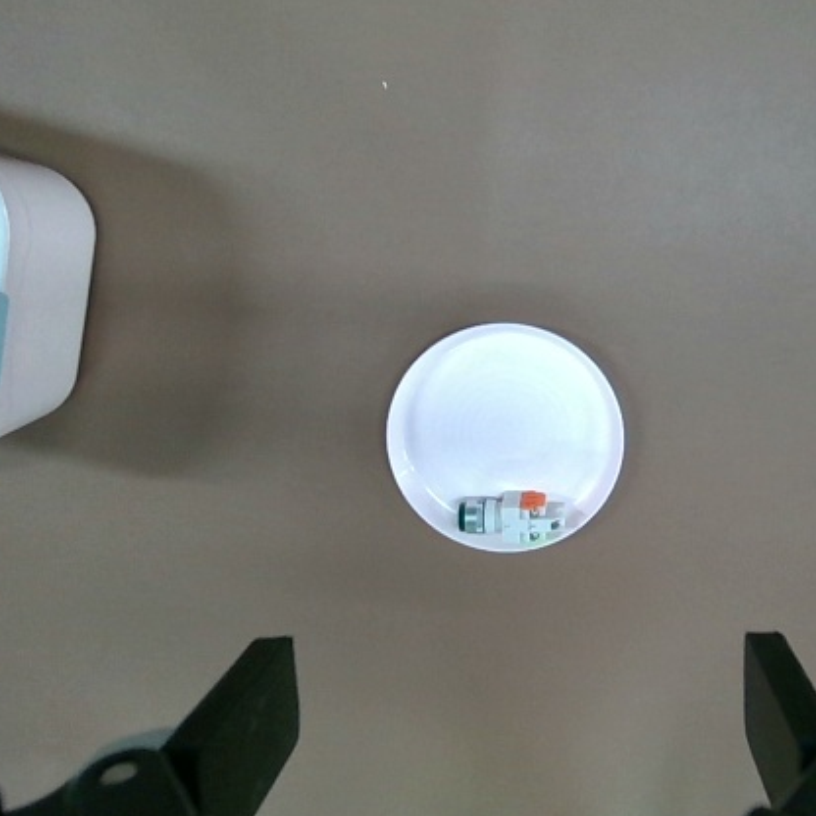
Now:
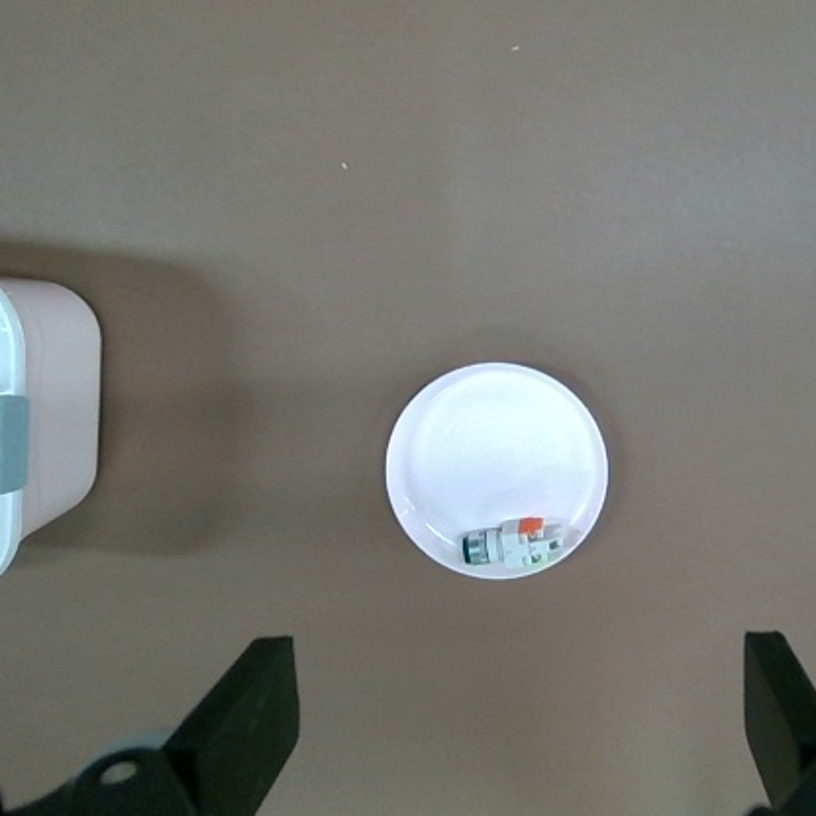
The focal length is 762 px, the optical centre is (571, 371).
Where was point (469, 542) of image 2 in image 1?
[466, 509]
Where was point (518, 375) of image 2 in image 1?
[541, 340]
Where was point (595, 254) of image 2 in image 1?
[644, 221]
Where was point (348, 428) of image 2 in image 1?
[352, 370]
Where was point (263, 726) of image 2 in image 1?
on the gripper
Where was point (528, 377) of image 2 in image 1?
[551, 344]
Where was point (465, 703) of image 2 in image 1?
[438, 669]
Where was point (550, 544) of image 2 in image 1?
[551, 523]
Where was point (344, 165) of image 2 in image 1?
[385, 84]
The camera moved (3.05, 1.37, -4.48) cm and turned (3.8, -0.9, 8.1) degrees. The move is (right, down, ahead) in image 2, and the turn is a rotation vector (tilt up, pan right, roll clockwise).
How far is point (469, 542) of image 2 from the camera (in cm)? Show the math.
Match in image 1: (466, 509)
Lens distortion: small
Corrected for the turn = (466, 509) rotated by (-3.8, 0.9, -8.1) degrees = (501, 574)
Shift in x = 501 - 469 = 32 px
Pixels from centre = 501 - 571 = -70 px
Depth = (focal length * move right - pixels from centre * move ahead) / shift = (762 * 3.05 - (-70) * (-4.48)) / 32 = (2324.1 - 313.6) / 32 = 2010.5 / 32 = 62.8 cm
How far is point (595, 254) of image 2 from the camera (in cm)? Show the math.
Match in image 1: (644, 221)
Lens distortion: small
Corrected for the turn = (644, 221) rotated by (-3.8, 0.9, -8.1) degrees = (637, 263)
Shift in x = 637 - 595 = 42 px
Pixels from centre = 637 - 571 = 66 px
Depth = (focal length * move right - pixels from centre * move ahead) / shift = (762 * 3.05 - 66 * (-4.48)) / 42 = (2324.1 - (-295.68)) / 42 = 2619.78 / 42 = 62.4 cm
